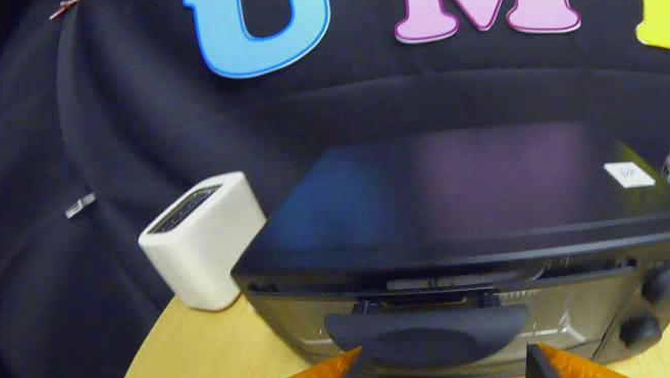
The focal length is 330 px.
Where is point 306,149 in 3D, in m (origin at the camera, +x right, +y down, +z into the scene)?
(-0.068, -0.101, 0.759)

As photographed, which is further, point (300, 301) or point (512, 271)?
point (300, 301)

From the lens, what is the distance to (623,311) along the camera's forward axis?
139mm

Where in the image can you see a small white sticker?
(629,175)

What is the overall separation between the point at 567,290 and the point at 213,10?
0.86 metres

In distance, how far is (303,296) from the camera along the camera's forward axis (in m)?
0.19

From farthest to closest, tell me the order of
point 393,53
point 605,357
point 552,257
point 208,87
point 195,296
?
point 208,87 > point 393,53 > point 195,296 > point 605,357 > point 552,257

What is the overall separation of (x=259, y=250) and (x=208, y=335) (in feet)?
1.03

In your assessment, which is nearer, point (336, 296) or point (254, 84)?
point (336, 296)

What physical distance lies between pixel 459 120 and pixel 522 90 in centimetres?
15.3

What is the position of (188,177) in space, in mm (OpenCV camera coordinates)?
(-414, -44, 863)

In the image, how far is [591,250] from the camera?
0.416 feet

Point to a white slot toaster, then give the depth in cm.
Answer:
(202,240), 47.1 cm

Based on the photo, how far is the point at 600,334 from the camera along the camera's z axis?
0.16 m

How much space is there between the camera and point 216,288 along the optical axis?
467 mm

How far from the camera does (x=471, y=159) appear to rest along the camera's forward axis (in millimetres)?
255

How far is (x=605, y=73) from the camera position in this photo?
19.77 inches

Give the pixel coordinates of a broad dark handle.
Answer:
(428,337)

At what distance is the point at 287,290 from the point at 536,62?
65.9 centimetres

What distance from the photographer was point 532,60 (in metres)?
0.55
